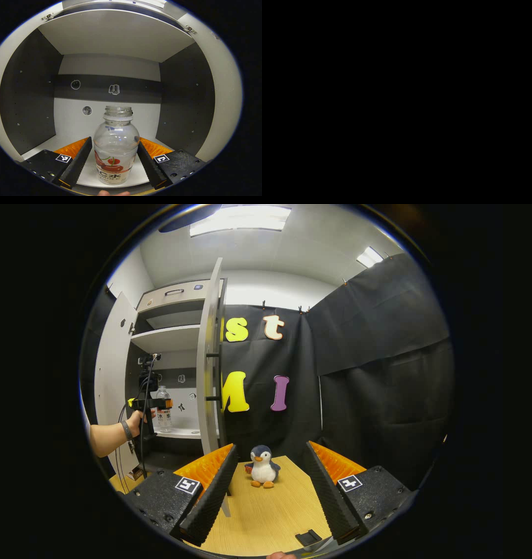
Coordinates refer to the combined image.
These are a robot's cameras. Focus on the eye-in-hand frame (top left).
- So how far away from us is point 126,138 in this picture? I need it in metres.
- 0.09 m
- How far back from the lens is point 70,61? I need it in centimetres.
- 27 cm
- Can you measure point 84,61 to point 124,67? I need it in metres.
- 0.17 m
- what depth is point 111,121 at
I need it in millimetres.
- 91 mm
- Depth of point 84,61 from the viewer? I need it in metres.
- 0.29 m
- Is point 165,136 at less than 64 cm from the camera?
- yes
